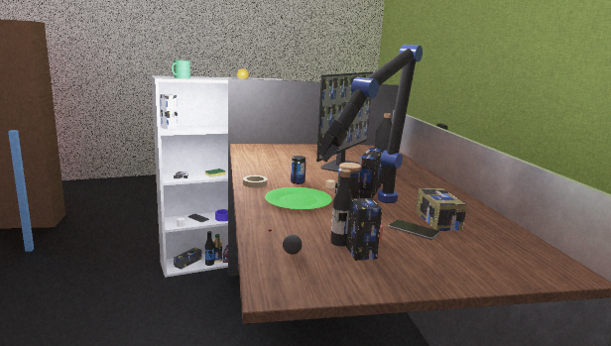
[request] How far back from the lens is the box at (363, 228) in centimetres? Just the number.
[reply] 124
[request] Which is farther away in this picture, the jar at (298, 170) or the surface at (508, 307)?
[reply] jar at (298, 170)
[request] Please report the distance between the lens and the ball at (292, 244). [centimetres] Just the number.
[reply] 125
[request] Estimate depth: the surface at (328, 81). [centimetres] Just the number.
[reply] 193
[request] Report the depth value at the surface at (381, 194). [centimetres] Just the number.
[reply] 175
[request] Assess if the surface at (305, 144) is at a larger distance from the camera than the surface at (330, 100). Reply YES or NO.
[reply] YES
